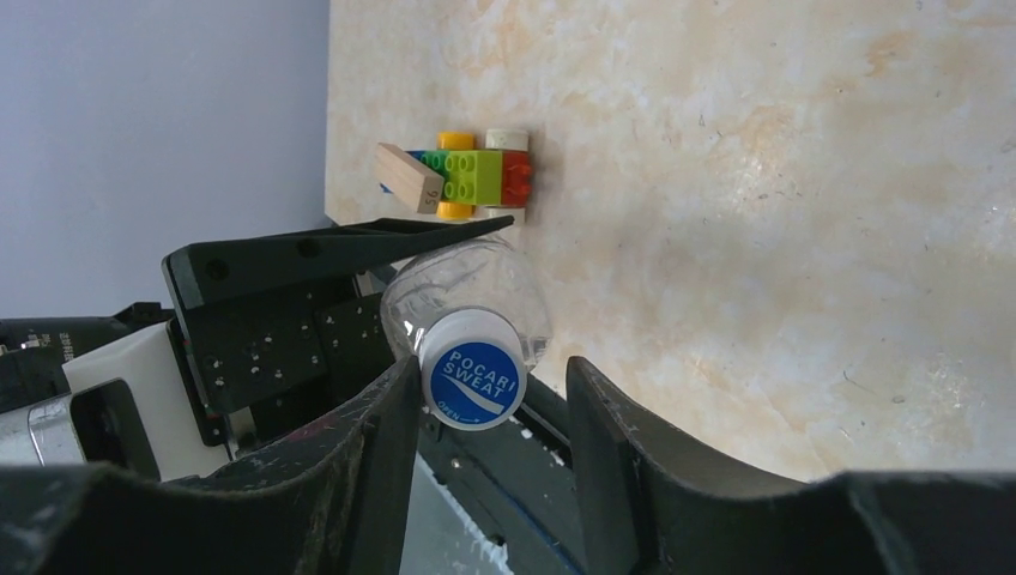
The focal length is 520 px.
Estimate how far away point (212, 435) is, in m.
0.191
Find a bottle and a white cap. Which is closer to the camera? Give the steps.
Bottle: pixel (471, 274), depth ≈ 19.3 cm
White cap: pixel (471, 347), depth ≈ 14.0 cm
Depths: 14.0 < 19.3
Closer to the camera: white cap
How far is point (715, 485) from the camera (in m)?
0.061
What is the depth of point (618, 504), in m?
0.081
